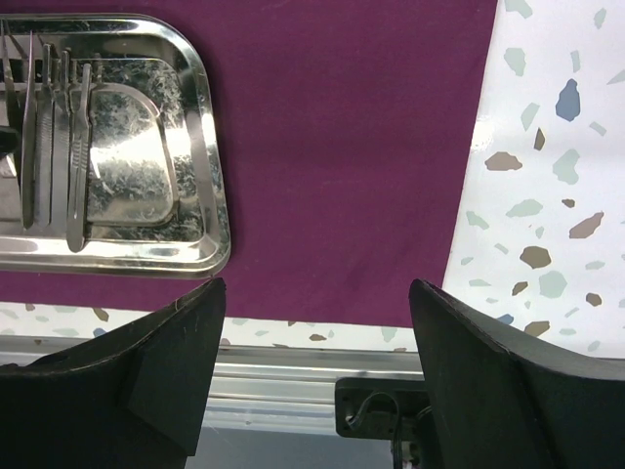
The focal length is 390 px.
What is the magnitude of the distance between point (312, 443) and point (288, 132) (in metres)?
0.301

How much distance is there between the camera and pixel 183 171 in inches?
9.54

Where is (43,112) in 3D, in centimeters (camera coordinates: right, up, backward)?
(-16.9, 7.8, -23.2)

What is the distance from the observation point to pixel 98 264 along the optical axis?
28.2cm

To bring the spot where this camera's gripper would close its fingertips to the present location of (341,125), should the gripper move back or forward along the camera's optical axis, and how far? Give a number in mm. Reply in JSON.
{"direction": "forward", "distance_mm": 69}

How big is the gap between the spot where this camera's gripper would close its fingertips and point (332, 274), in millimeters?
122

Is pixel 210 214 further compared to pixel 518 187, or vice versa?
pixel 210 214

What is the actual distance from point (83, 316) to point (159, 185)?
0.515 ft

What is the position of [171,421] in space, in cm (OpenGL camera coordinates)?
(-3.7, -4.5, -9.6)

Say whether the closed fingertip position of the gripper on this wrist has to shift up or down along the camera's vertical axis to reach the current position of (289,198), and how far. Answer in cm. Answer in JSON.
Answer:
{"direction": "up", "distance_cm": 4.5}

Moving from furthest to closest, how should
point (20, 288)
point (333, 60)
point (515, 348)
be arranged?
point (20, 288)
point (333, 60)
point (515, 348)

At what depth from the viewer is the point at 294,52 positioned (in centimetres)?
20.1

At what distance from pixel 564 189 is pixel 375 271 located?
124mm

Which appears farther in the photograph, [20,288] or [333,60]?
[20,288]

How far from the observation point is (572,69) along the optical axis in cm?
18.9

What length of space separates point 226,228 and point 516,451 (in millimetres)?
215

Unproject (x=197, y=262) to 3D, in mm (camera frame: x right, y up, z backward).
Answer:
(-87, -15, -272)

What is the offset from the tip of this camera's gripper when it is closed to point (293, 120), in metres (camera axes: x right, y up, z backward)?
(-0.014, 0.087, -0.070)

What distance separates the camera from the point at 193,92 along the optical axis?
215 mm

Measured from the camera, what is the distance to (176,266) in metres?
0.276

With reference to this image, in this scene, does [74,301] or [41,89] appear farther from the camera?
[74,301]

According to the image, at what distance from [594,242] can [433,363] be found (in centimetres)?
18.4

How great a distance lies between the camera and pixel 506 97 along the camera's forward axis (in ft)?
0.655

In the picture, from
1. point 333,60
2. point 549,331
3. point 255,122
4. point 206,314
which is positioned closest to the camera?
point 206,314

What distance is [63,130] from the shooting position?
0.236 metres

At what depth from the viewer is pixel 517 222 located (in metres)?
0.235

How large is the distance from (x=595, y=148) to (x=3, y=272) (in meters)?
0.422
